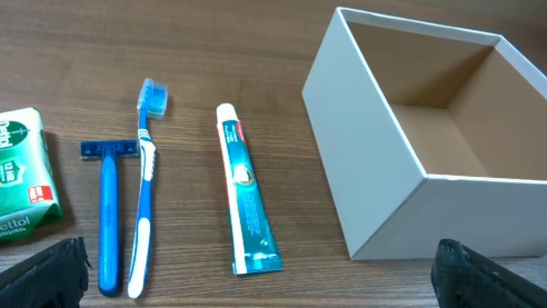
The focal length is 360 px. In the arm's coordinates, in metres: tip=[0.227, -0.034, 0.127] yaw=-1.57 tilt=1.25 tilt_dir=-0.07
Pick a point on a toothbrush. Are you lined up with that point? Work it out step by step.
Toothbrush: pixel (153, 92)
Spot straight below the gripper: below the picture
Gap right in the picture ≈ -0.070 m
Gap up in the picture ≈ 0.207 m
Picture right, in the arm's axes = (cos(yaw), sin(yaw)) = (cos(-1.57), sin(-1.57)) = (0.001, -1.000)
Picture up, in the arm's axes = (-sin(yaw), cos(yaw)) = (1.000, 0.001)
Move = gap right * picture right + gap up * picture up = -0.070 * (0.001, -1.000) + 0.207 * (1.000, 0.001) = (0.207, 0.070) m
Goal = tip + move = (0.227, -0.034) + (0.207, 0.070) = (0.434, 0.036) m
Length of the move = sqrt(0.207^2 + 0.070^2) = 0.219 m
Lined up (within 0.02 m)? 0.219 >= 0.02, so no
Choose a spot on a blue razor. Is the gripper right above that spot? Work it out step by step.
Blue razor: pixel (109, 149)
Spot straight below the gripper: below the picture
Gap right in the picture ≈ -0.087 m
Gap up in the picture ≈ 0.136 m
Picture right, in the arm's axes = (cos(yaw), sin(yaw)) = (cos(-1.57), sin(-1.57)) = (0.001, -1.000)
Picture up, in the arm's axes = (-sin(yaw), cos(yaw)) = (1.000, 0.001)
Move = gap right * picture right + gap up * picture up = -0.087 * (0.001, -1.000) + 0.136 * (1.000, 0.001) = (0.136, 0.087) m
Goal = tip + move = (0.227, -0.034) + (0.136, 0.087) = (0.363, 0.053) m
Length of the move = sqrt(0.136^2 + 0.087^2) = 0.161 m
Lined up (within 0.02 m)? 0.161 >= 0.02, so no
